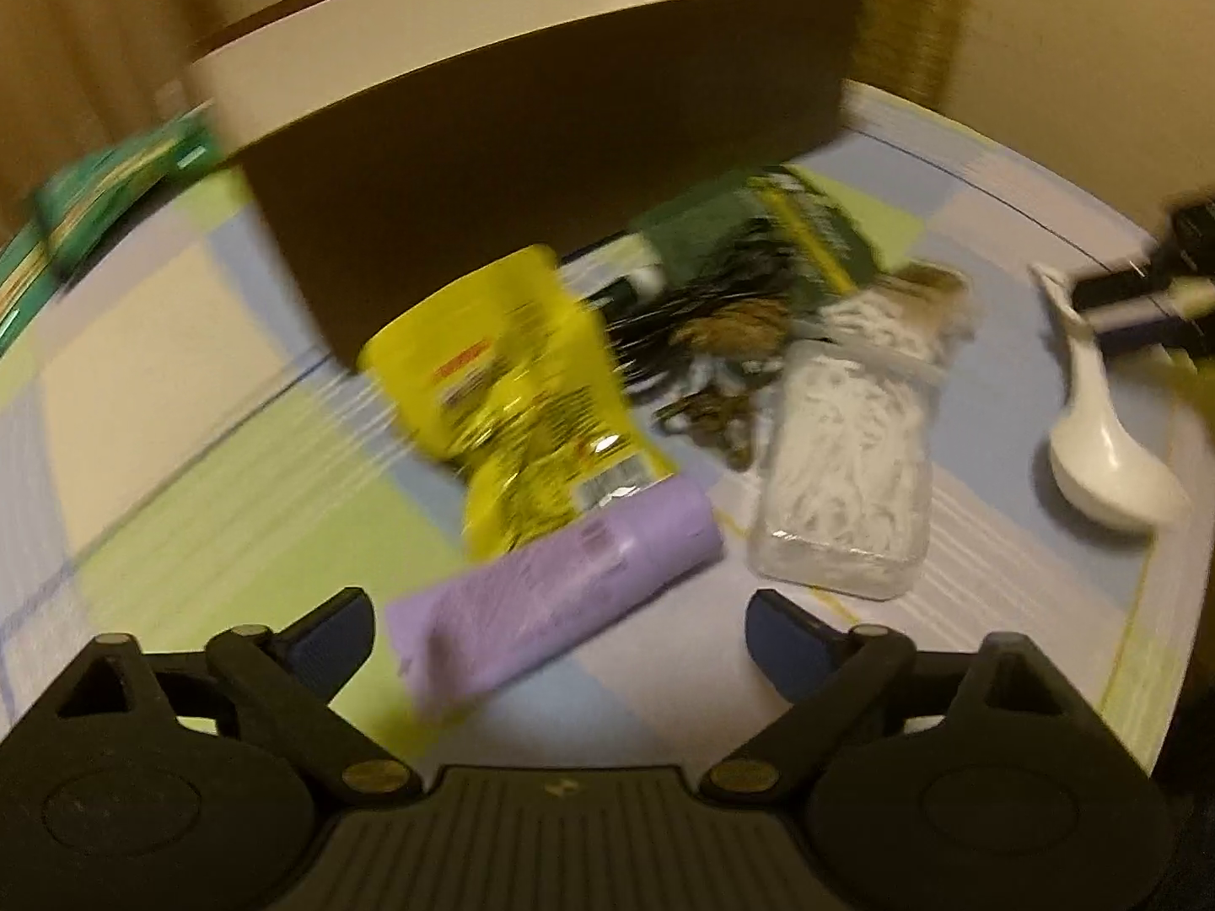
- I'm curious, is the purple tube narrower than 0.08 metres? True or false?
- true
- To get the brown box located at [540, 159] onto the purple tube, is the required image direction down or up?
- down
